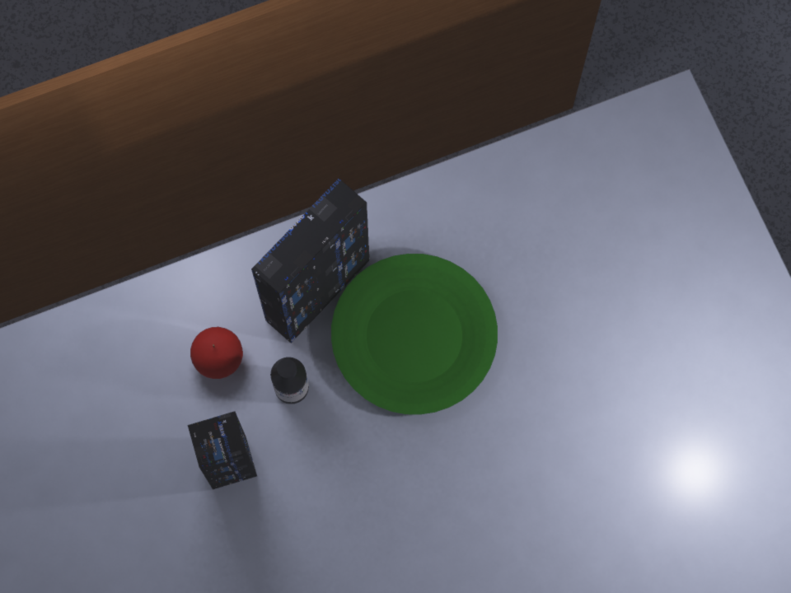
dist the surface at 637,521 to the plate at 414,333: 0.5 meters.
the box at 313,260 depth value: 2.5 meters.
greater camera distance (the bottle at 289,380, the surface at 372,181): The surface at 372,181.
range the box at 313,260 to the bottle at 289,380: 0.2 meters.
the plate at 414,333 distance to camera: 2.7 meters.
